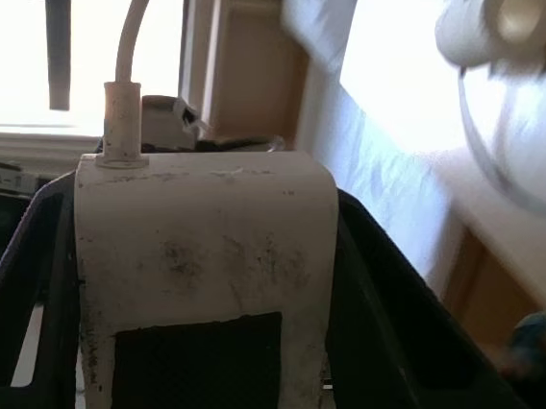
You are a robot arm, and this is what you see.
> What is the depth value of the surface at (11, 112) in centimeters? Return JSON.
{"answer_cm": 267}
> For the surface at (492, 215) and the surface at (8, 43), whose distance to the camera is larger? Return JSON.
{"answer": "surface at (8, 43)"}
> Camera-to-surface at (71, 48) range in centimeters? Return JSON.
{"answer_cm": 261}
> Would you say the surface at (498, 81) sits under 100 cm away from the camera? Return JSON.
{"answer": true}
> depth from camera for the surface at (43, 13)
[centimeters] Return JSON.
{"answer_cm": 253}
> Let me check the distance from the surface at (71, 48) to the surface at (492, 215). [centimeters] Return JSON.
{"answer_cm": 231}
